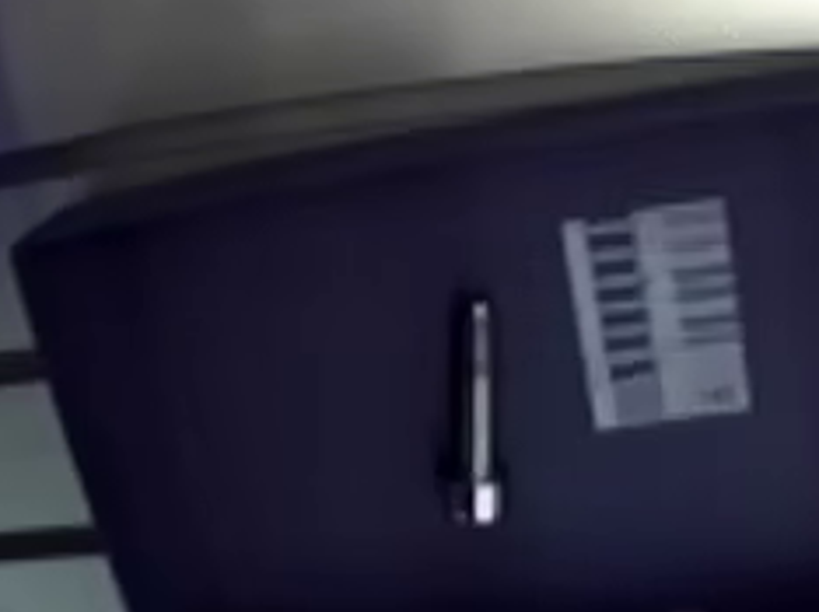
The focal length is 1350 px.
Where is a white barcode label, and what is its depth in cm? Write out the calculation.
Position in the image: (656, 281)
Edges: (642, 212), (676, 419)
Apparent size = sqrt((676 - 642)^2 + (419 - 212)^2) = 210 px
True size: about 4.9 cm
Distance from the camera = focal length * true size / apparent size = 1350 * 4.9 / 210 = 31.5 cm
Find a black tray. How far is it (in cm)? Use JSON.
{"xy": [792, 512], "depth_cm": 31.8}
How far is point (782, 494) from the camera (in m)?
0.32
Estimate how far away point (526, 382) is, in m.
0.31
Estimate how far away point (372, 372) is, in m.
0.31
